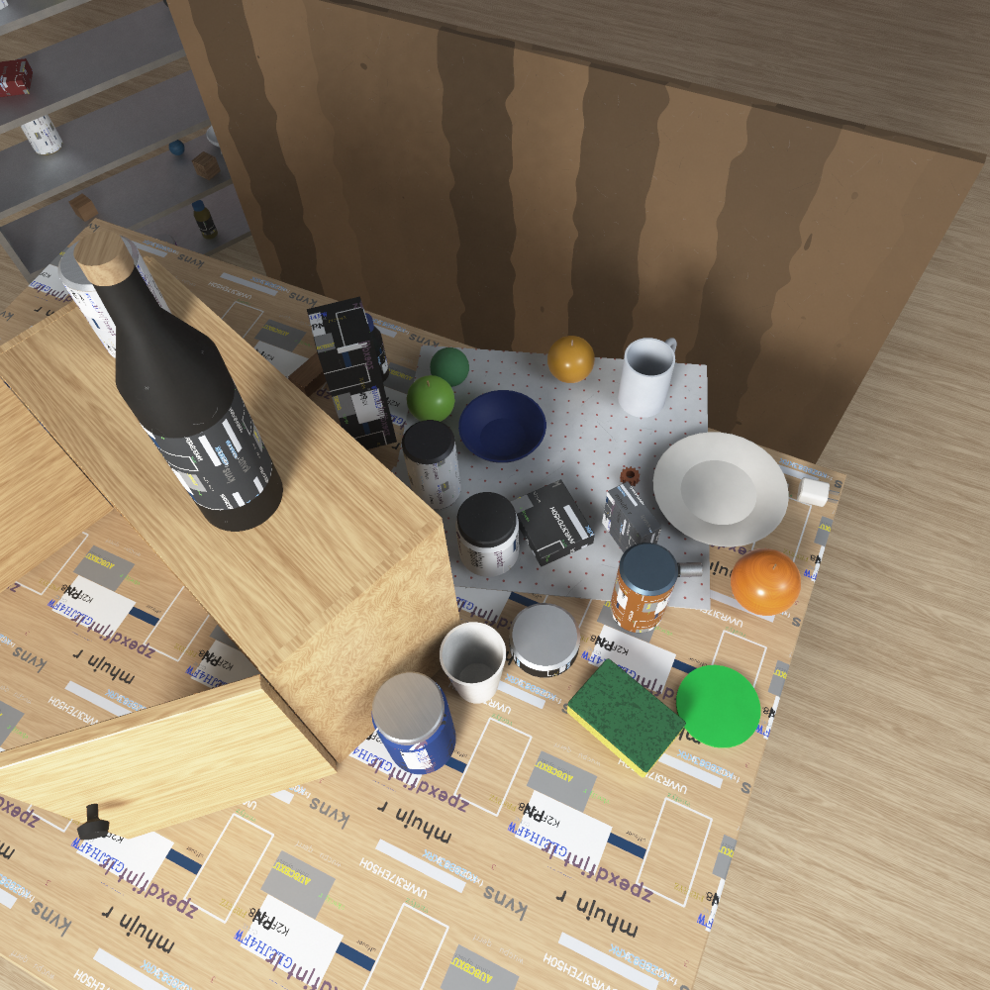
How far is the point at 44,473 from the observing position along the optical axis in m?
1.01

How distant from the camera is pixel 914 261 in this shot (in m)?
1.21

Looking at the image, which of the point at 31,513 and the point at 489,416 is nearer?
the point at 31,513

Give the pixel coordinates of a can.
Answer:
(643, 586)

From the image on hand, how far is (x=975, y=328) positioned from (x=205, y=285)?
5.970 feet

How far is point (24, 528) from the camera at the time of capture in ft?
3.41

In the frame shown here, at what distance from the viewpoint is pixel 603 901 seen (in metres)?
0.88

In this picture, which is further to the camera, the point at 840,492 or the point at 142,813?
the point at 840,492

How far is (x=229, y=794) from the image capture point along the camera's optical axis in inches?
35.20

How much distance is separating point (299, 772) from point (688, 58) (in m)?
2.58

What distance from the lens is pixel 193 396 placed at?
1.954 ft

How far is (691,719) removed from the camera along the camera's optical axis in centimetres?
96.8

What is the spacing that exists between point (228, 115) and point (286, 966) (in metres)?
1.44

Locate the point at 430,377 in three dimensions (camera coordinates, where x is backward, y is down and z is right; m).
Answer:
(-1.159, -0.163, -0.090)

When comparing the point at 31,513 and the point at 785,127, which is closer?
the point at 31,513

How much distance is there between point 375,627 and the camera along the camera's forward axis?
787 mm

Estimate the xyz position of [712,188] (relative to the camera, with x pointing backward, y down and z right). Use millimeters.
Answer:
(-1258, -461, 327)

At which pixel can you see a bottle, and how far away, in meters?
(182, 394), 0.591 meters

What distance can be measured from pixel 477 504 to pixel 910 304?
5.336ft
